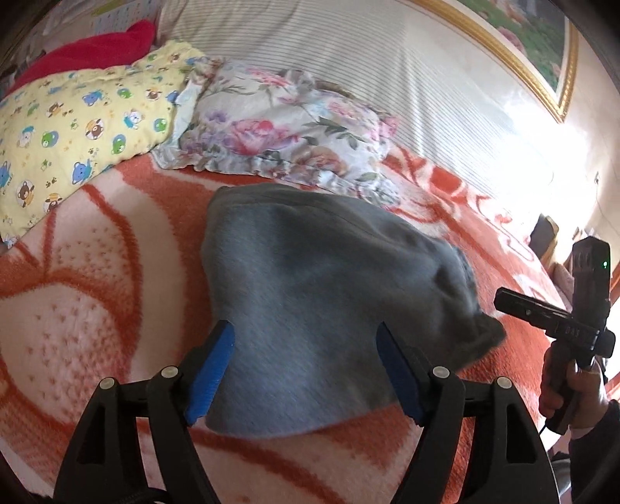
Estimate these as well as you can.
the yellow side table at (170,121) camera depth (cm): No yellow side table visible.
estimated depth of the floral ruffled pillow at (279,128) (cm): 35.1
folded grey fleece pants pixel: (321,306)
